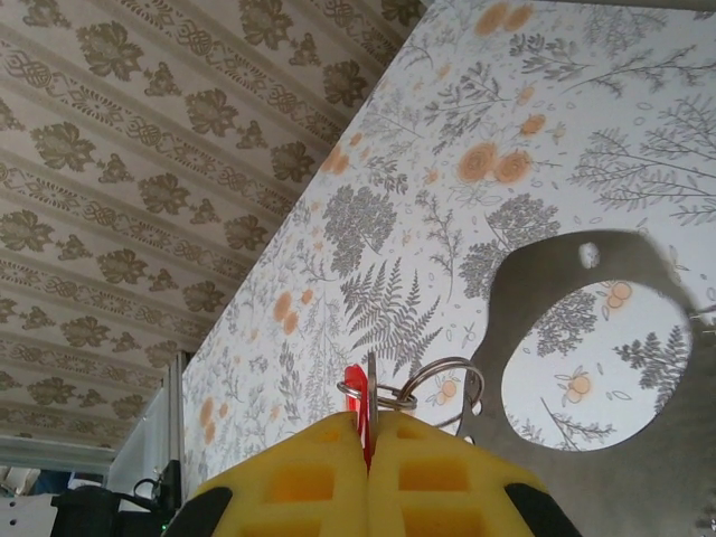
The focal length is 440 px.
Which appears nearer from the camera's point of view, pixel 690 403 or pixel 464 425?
pixel 690 403

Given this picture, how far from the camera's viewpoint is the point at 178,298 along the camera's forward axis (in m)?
0.745

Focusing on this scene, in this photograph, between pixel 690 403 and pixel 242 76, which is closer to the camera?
pixel 690 403

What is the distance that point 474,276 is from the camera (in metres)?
0.343

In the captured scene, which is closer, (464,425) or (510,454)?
(510,454)

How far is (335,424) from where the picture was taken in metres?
0.083

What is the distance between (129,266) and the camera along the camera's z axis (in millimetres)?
686

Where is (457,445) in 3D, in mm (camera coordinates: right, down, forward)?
(16, 30, 74)

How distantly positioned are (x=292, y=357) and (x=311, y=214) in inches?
7.99

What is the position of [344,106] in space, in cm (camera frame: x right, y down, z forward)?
(-2.6, -24.7, 66.8)

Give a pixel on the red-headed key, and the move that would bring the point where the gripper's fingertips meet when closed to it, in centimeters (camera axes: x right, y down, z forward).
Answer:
(356, 383), offset (-0.2, -1.2, -0.2)

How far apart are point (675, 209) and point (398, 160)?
290 mm

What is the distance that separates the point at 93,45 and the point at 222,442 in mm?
515

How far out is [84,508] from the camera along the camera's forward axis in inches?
19.15

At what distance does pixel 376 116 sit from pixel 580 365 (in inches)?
16.35

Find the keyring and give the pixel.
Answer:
[405, 399]

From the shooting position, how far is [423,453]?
7.2 cm

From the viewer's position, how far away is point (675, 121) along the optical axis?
0.268 meters

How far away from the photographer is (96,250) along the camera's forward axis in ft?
2.148
